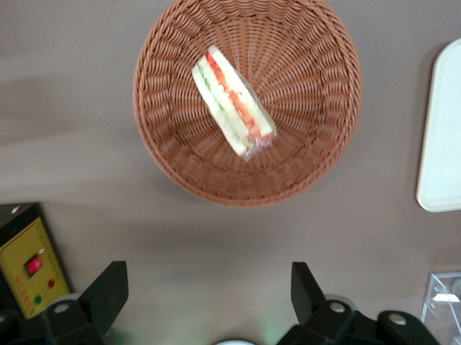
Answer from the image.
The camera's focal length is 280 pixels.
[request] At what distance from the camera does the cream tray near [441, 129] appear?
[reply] 42.4 centimeters
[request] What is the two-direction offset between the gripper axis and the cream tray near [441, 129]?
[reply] 33.3 centimeters to the right, 7.9 centimeters up
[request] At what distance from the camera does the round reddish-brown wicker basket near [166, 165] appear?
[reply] 39.3 centimeters
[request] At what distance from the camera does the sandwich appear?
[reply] 32.0 centimeters
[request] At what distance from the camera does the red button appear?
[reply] 43.6 centimeters
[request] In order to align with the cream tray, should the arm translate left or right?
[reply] right
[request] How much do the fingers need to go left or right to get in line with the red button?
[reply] 30.5 centimeters to the left
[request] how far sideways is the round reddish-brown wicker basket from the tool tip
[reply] 8.0 centimeters to the left
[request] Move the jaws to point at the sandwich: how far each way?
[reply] 1.3 centimeters to the right, 11.1 centimeters up
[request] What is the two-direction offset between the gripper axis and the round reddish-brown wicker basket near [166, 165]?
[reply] 8.0 centimeters to the left, 2.8 centimeters up
